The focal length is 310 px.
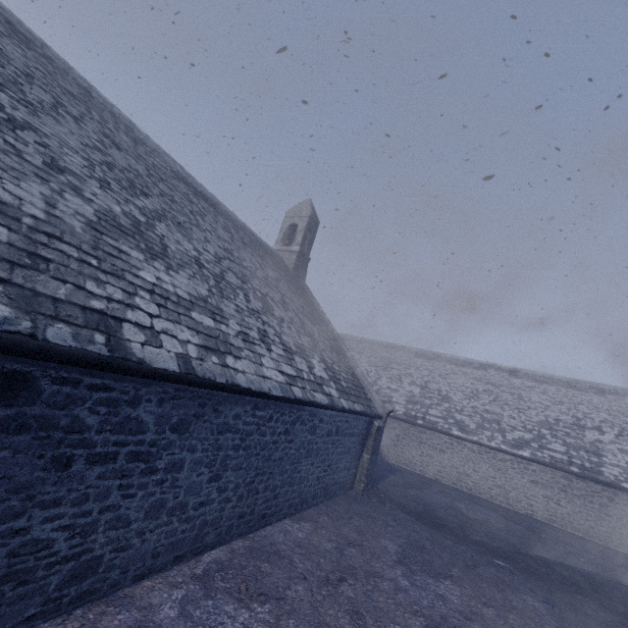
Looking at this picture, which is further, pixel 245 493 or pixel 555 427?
pixel 555 427

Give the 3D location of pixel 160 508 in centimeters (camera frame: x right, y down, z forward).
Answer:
(-220, 279, 450)

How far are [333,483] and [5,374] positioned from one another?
30.7 feet

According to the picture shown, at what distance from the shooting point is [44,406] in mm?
3131

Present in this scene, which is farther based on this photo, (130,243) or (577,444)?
(577,444)

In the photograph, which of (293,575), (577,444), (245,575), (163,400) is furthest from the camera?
(577,444)

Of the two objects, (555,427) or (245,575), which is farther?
(555,427)

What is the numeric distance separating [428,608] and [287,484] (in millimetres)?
3521

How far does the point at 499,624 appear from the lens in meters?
5.94

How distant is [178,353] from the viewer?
4461 mm

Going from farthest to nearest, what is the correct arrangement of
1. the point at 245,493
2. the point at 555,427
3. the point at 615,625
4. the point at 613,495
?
1. the point at 555,427
2. the point at 613,495
3. the point at 615,625
4. the point at 245,493

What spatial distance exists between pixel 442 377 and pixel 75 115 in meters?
25.1

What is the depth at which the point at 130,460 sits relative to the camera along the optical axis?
3994 millimetres

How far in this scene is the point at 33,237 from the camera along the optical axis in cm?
358

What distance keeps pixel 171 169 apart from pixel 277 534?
10661mm

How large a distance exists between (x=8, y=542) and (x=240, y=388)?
301 cm

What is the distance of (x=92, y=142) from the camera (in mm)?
6391

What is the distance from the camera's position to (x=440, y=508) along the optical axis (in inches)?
505

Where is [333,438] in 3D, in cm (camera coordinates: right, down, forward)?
(58, 377, 954)

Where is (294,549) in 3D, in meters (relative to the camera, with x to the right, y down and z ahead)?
(-0.39, 4.81, 6.43)

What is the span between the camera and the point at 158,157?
9.73 metres

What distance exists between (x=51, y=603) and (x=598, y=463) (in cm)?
2277

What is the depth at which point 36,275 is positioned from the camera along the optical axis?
3.31 metres
